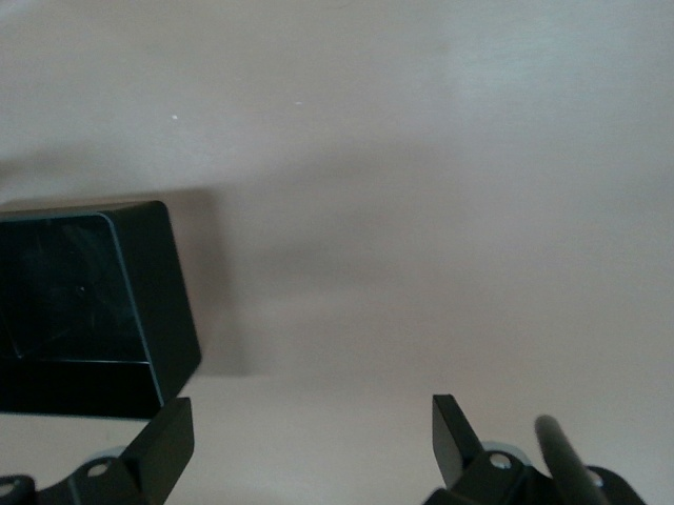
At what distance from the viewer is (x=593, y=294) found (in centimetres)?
41.5

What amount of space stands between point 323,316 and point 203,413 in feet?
0.795

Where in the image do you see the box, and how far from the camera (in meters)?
[169,295], 0.455 meters

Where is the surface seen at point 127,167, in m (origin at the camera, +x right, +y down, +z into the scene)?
(-0.247, -0.101, 0.472)

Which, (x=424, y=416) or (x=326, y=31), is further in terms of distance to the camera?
(x=424, y=416)

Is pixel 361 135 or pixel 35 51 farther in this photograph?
pixel 35 51

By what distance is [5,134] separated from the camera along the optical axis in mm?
493

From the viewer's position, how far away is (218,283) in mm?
500

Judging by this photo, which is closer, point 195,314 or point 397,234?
point 397,234

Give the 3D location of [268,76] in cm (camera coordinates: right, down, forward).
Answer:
(-7.3, -18.1, 41.2)

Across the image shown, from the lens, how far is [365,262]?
0.454m

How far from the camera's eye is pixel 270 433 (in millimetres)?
557

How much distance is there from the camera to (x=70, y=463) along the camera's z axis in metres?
0.600

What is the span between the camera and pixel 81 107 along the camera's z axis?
0.462 m

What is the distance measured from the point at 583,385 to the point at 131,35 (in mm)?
620

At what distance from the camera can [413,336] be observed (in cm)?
47.0

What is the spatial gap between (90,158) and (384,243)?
0.360m

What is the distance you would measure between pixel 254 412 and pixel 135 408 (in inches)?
6.31
